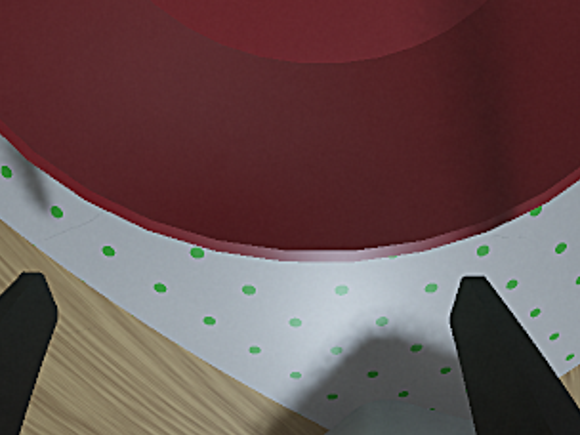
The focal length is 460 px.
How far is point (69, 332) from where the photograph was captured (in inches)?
5.94

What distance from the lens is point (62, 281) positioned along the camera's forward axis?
0.137m

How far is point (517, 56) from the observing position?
86 mm

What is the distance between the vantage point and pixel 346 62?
9.4 centimetres

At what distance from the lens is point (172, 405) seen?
0.566 ft

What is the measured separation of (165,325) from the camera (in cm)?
14.5

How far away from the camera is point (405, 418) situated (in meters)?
0.160

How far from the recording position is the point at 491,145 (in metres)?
0.090

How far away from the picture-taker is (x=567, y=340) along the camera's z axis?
0.149 metres
